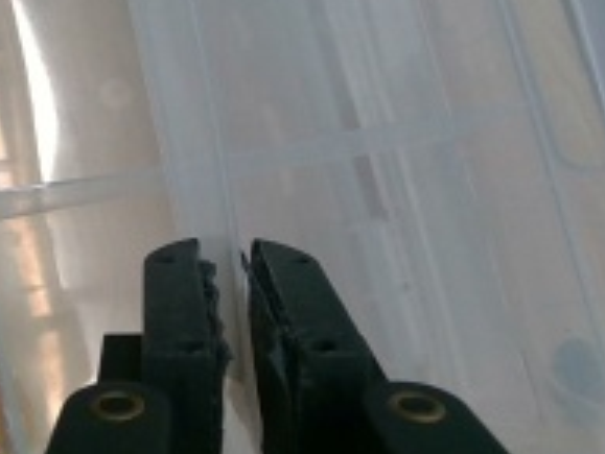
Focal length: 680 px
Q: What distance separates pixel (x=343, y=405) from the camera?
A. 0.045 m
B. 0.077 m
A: B
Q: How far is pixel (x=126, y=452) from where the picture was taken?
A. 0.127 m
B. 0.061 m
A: B
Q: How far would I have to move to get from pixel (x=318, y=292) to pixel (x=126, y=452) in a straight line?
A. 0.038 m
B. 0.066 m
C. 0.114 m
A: A
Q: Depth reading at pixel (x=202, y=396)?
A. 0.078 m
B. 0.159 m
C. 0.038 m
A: A
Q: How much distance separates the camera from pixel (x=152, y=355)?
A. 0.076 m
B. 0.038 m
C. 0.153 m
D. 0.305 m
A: A
